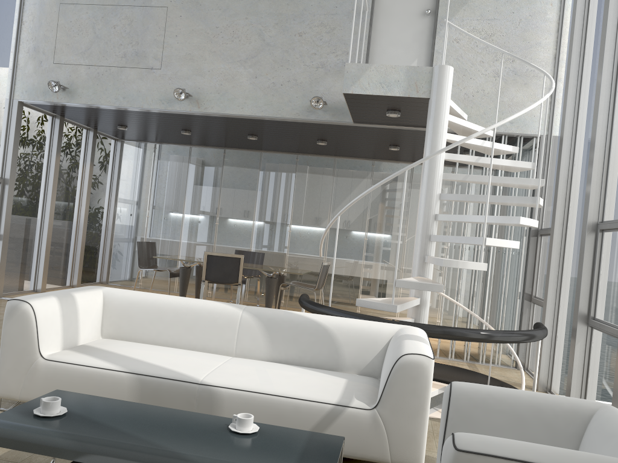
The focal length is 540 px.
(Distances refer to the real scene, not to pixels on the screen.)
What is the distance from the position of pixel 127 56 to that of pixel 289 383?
17.9 feet

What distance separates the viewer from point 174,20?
22.6 ft

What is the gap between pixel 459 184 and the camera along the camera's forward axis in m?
6.70

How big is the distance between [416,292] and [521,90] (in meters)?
2.87

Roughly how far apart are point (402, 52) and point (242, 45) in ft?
6.55

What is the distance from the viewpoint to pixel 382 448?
2.87 m

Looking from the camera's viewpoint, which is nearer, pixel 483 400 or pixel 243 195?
pixel 483 400

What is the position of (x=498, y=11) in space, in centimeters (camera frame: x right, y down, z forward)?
(221, -257, 624)

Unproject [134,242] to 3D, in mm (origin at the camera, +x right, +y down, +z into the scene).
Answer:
(-3212, 194, 9839)

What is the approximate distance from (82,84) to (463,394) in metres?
6.60

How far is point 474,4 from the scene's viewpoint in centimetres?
628

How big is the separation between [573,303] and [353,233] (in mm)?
4715

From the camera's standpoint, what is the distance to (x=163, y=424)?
7.59 feet

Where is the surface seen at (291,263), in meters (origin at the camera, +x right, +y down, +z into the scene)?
(-0.31, 0.55, 9.34)

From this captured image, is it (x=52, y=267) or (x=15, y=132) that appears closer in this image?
(x=15, y=132)

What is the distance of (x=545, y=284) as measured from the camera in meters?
5.73

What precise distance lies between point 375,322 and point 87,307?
2.02 meters

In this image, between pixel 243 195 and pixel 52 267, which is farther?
pixel 243 195

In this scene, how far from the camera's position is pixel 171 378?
3101 millimetres

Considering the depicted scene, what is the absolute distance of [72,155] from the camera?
8699 mm

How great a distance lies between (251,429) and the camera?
2.33 meters

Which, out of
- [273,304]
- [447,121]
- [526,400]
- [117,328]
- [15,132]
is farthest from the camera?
[273,304]

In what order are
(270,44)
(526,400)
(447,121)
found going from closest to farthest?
(526,400)
(447,121)
(270,44)
